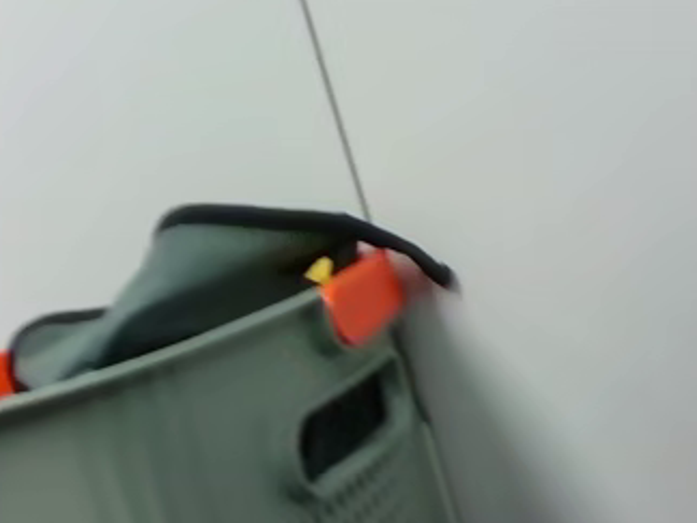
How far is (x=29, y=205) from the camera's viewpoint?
2.692 feet

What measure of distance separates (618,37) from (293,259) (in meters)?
0.150

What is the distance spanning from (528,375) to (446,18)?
0.481ft

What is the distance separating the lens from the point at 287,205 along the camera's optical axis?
0.608 meters

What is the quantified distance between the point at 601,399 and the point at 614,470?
2.9 cm

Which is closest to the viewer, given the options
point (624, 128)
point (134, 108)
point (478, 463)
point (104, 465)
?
point (104, 465)

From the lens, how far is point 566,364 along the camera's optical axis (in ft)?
1.700

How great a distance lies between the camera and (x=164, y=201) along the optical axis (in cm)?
68.4

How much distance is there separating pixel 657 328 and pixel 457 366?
0.312 ft

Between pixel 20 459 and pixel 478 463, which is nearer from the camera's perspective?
pixel 20 459

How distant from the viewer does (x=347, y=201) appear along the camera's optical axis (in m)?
0.578

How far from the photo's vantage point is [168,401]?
0.391 meters

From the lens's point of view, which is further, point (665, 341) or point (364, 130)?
point (364, 130)

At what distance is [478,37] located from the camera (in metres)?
0.513

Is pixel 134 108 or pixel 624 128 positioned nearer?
pixel 624 128

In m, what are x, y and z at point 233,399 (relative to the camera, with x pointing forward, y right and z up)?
(0.415, -0.037, -0.044)

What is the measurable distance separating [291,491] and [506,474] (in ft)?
0.472

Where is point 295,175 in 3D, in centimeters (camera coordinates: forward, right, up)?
(60.1, -2.4, 4.0)

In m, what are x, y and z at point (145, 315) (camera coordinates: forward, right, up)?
(0.517, -0.081, -0.022)

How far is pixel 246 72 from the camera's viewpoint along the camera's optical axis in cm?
61.2

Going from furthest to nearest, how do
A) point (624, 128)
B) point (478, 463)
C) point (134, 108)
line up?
point (134, 108)
point (478, 463)
point (624, 128)

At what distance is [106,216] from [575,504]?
1.188 feet

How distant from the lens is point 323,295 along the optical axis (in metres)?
0.463
